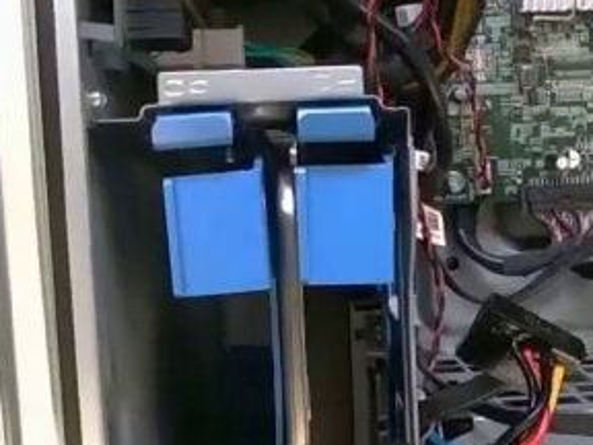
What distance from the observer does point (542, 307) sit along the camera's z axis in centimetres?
32.4

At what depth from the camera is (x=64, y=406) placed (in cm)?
17.0

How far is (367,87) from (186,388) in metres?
0.136

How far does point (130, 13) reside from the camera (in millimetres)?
192

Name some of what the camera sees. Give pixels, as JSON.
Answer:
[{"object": "plug", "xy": [517, 338]}]

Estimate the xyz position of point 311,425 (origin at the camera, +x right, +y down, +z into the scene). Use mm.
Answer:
(4, 46, 185)

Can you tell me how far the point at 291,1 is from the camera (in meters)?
0.308

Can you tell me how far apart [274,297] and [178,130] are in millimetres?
44

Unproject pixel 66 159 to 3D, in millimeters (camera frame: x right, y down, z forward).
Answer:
(-46, -13, 167)

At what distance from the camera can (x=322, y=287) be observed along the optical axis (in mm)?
183

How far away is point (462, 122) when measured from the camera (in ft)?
1.020

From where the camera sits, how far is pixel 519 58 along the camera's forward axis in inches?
12.19

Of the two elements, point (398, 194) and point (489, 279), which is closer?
point (398, 194)

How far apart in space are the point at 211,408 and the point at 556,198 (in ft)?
0.503

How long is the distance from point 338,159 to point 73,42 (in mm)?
60

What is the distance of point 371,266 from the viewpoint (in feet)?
0.585

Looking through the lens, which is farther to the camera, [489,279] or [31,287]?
[489,279]
